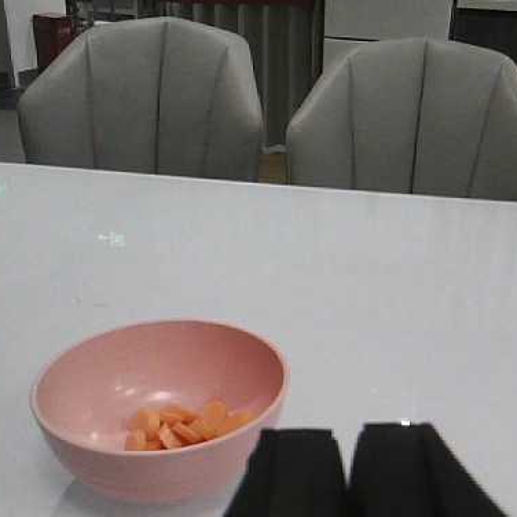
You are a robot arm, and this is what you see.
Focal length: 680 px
Question: From the wrist camera view, how far is the ham seen at (182, 424) from the fingertips? [cm] Number only.
Answer: 30

